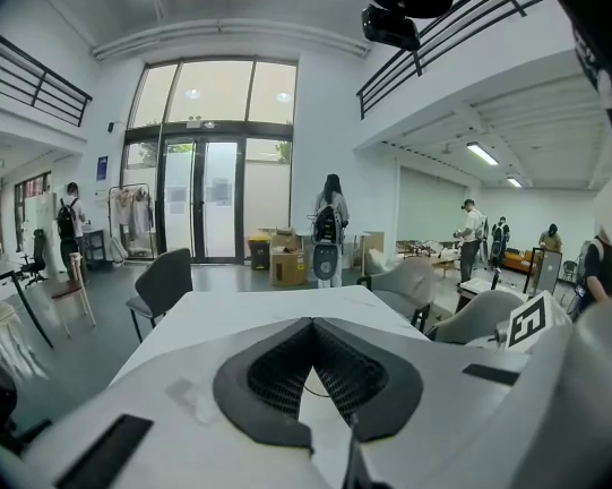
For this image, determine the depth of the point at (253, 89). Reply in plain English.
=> The point at (253, 89) sits 250.8 cm from the camera.
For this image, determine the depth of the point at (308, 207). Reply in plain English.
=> The point at (308, 207) sits 306.0 cm from the camera.
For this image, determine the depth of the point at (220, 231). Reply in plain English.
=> The point at (220, 231) sits 288.6 cm from the camera.
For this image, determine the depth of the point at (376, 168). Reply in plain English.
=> The point at (376, 168) sits 315.2 cm from the camera.
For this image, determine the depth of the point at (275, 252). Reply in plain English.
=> The point at (275, 252) sits 233.2 cm from the camera.
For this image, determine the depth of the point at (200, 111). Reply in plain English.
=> The point at (200, 111) sits 234.2 cm from the camera.
